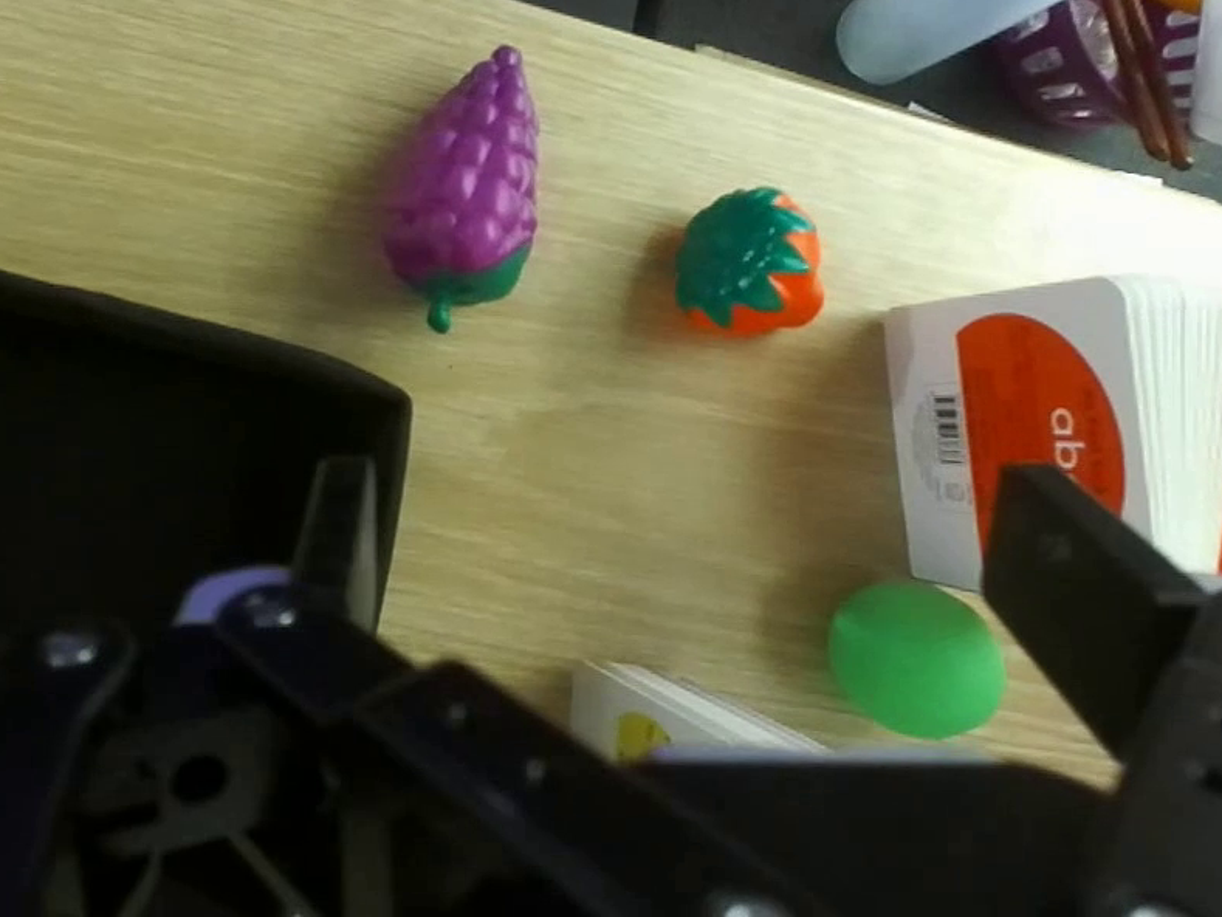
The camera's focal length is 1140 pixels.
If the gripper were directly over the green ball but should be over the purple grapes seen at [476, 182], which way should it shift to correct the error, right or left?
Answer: Left.
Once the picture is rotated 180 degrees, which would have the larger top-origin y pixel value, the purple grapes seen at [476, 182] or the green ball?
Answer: The purple grapes.
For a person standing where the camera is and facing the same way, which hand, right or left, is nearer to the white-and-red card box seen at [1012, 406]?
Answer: Right.
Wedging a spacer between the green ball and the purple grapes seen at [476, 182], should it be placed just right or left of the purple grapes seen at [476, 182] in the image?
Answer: Right.
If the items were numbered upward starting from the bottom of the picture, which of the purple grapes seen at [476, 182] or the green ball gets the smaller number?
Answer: The green ball.
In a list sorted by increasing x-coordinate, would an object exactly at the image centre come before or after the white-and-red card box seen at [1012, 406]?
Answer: Before.
